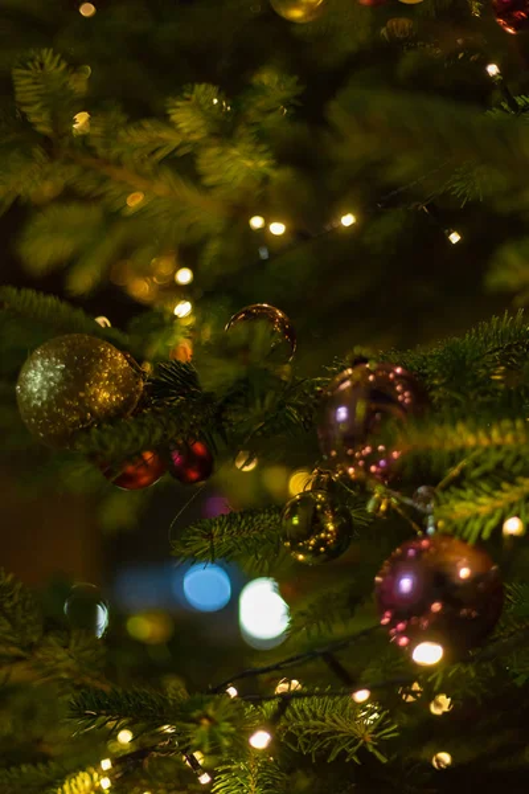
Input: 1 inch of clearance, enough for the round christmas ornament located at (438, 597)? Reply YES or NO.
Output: NO
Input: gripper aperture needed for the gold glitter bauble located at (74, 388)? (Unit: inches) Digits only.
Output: 3.2
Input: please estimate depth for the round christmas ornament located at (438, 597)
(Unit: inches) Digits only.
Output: 29.7
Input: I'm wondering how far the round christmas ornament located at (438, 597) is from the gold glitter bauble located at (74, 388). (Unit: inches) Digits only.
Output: 11.2
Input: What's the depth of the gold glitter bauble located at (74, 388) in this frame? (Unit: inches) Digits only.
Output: 33.6
